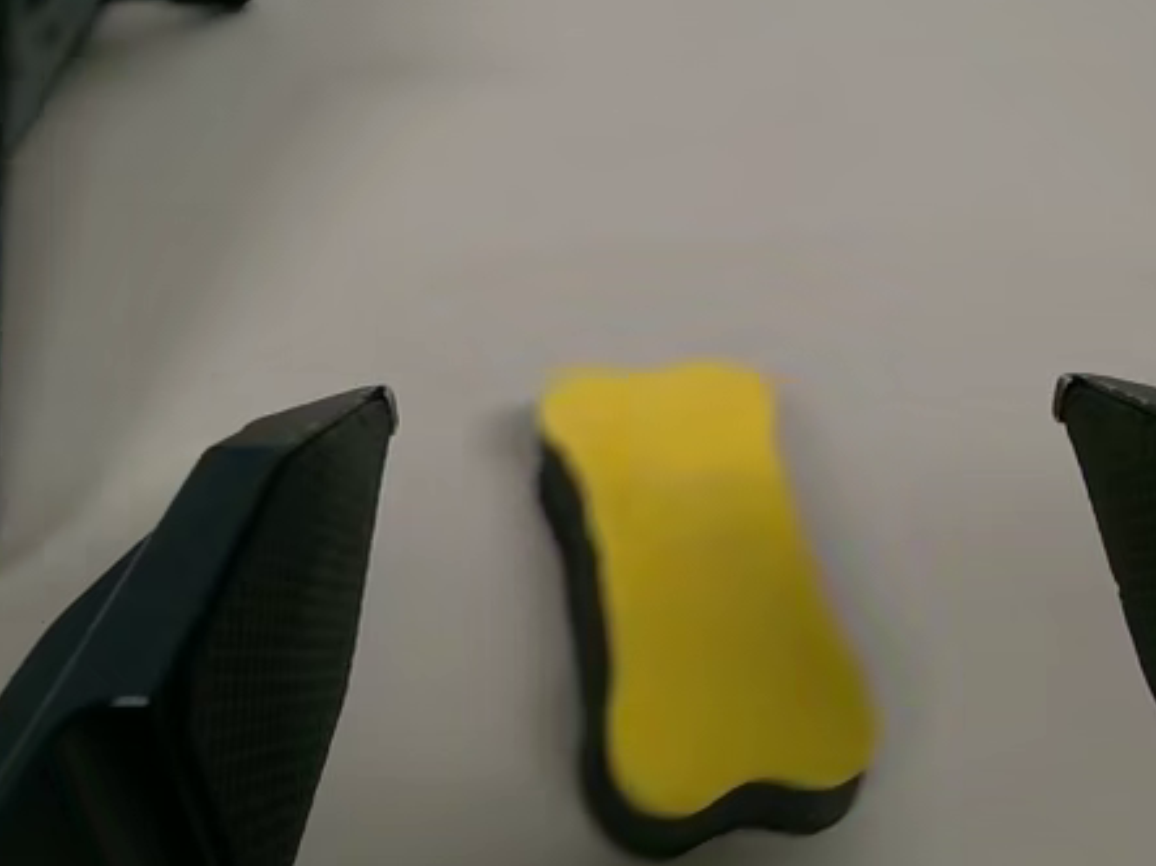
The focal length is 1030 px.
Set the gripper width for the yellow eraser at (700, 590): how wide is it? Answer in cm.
My estimate is 3.8 cm.
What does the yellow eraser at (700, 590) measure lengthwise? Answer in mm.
71 mm, roughly.
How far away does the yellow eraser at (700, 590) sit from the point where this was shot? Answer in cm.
Roughly 14.4 cm from the viewpoint.
